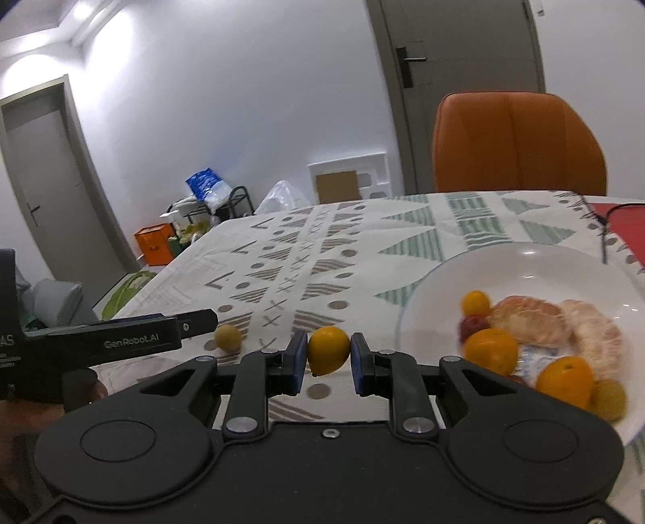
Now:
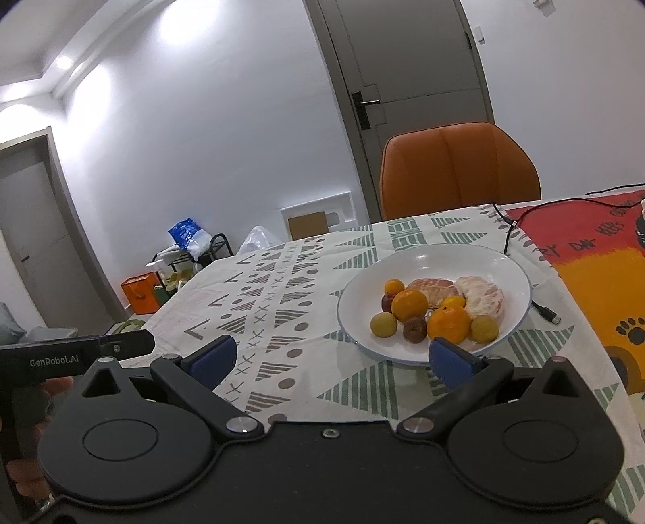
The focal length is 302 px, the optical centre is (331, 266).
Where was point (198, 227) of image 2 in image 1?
[218, 177]
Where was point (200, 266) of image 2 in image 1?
[217, 221]
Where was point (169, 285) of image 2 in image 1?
[184, 237]
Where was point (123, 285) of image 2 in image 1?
[137, 235]
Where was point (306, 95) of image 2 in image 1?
[345, 45]
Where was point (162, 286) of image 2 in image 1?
[176, 238]
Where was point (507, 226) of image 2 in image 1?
[598, 227]
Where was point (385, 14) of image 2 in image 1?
out of view
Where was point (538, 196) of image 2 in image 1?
[606, 188]
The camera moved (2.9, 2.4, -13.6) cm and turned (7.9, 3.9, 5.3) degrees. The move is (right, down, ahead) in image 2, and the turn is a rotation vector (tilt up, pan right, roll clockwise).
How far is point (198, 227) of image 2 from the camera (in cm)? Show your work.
Same point in image 1: (218, 177)
Lens distortion: too large to triangulate
Depth ~ 203.1 cm
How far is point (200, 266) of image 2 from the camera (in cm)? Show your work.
Same point in image 1: (217, 221)
Lens distortion: too large to triangulate
Depth ~ 200.0 cm
